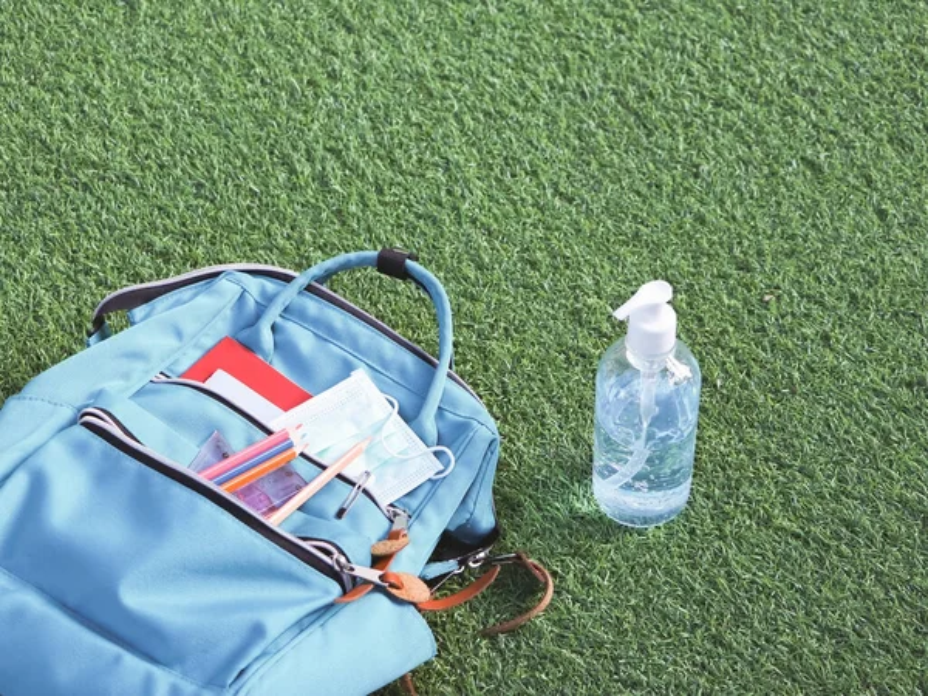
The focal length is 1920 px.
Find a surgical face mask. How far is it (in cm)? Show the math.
Pixel: (370, 424)
Endpoints: (305, 402), (443, 477)
Apparent span = sqrt((443 - 305)^2 + (477 - 402)^2) = 157 px
Real span: about 12.4 cm
Depth = focal length * real span / apparent span = 1920 * 12.4 / 157 = 151.6 cm
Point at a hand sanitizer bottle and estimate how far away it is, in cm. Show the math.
Pixel: (645, 416)
Endpoints: (639, 525), (655, 280)
Apparent span = sqrt((655 - 639)^2 + (525 - 280)^2) = 246 px
Real span: about 20.2 cm
Depth = focal length * real span / apparent span = 1920 * 20.2 / 246 = 157.7 cm
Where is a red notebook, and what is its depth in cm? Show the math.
Pixel: (248, 373)
Endpoints: (203, 354), (308, 398)
Apparent span = sqrt((308 - 203)^2 + (398 - 354)^2) = 114 px
Real span: about 9.1 cm
Depth = focal length * real span / apparent span = 1920 * 9.1 / 114 = 153.3 cm
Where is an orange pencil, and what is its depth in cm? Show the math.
Pixel: (317, 483)
Endpoints: (271, 523), (373, 438)
Apparent span = sqrt((373 - 271)^2 + (523 - 438)^2) = 133 px
Real span: about 10.1 cm
Depth = focal length * real span / apparent span = 1920 * 10.1 / 133 = 145.8 cm
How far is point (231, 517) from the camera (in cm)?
140.7
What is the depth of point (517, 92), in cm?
188.1
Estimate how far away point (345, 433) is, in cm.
151.5
